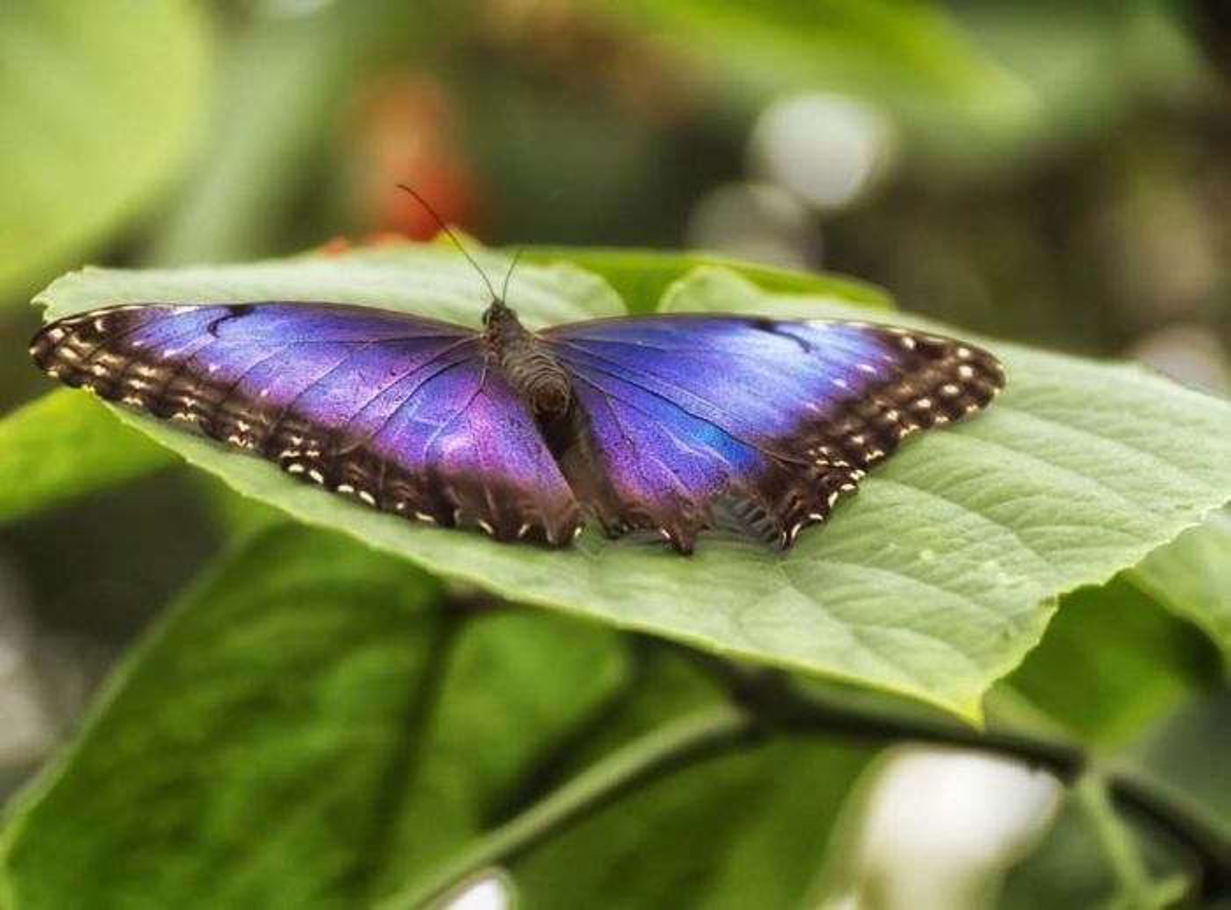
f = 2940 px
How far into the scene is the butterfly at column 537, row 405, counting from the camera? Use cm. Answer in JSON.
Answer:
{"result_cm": 36.5}
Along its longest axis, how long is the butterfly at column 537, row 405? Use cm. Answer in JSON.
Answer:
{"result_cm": 11.5}
